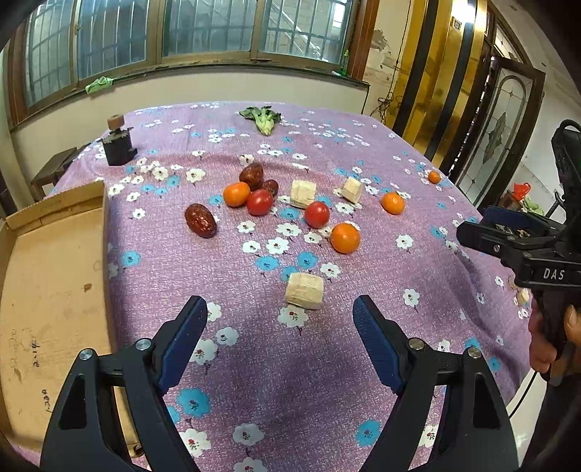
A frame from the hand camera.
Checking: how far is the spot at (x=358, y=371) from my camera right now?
Approximately 6.0in
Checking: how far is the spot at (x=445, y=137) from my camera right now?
Approximately 47.9in
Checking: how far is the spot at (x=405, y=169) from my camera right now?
Approximately 17.5in
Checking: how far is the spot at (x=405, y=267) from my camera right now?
Approximately 9.3in
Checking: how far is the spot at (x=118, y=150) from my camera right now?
Approximately 11.8in
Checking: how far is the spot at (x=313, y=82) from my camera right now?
Approximately 45.2in
